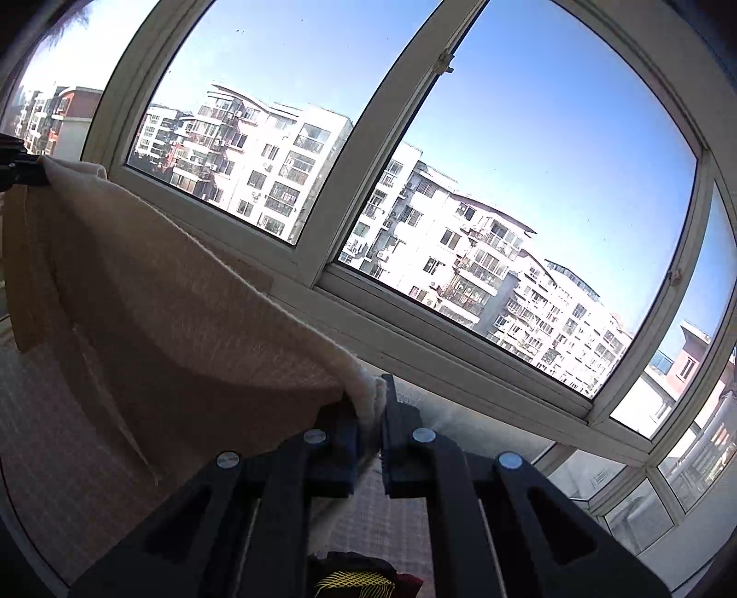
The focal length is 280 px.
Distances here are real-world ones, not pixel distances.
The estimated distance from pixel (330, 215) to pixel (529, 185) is 40.1cm.
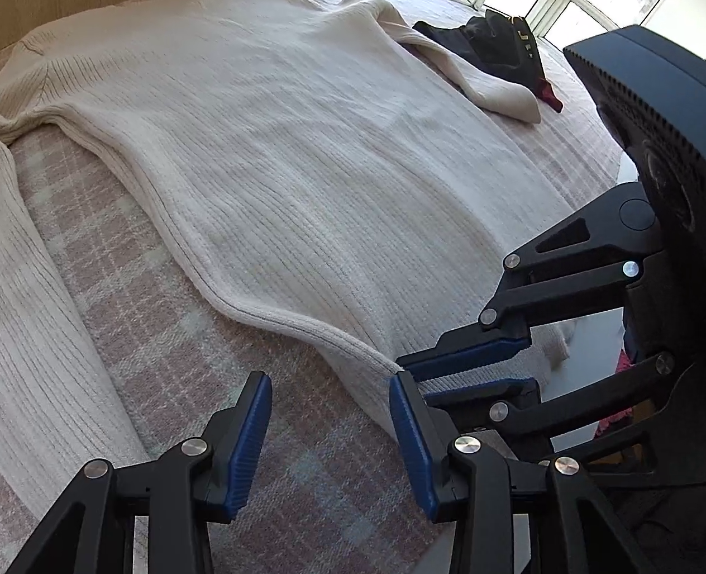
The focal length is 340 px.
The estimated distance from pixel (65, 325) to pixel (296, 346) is 9.9cm.
